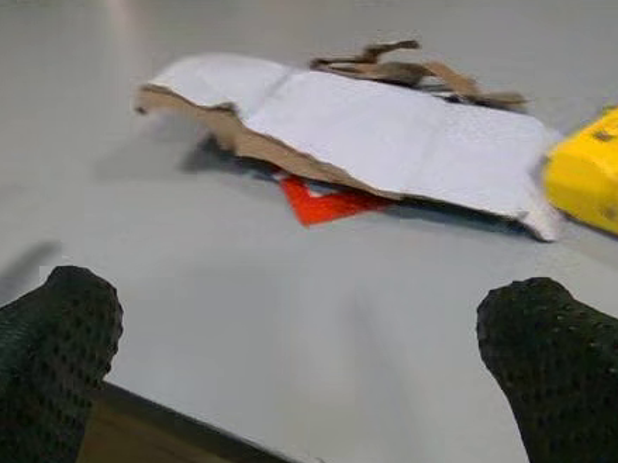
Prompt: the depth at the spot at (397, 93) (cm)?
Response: around 34.8 centimeters

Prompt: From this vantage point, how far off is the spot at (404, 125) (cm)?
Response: around 31.9 centimeters

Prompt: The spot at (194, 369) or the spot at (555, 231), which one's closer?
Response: the spot at (194, 369)

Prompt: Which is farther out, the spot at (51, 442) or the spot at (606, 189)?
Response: the spot at (606, 189)

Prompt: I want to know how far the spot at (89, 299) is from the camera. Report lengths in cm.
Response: around 8.3 centimeters

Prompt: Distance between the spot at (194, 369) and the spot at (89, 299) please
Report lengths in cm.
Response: around 12.4 centimeters

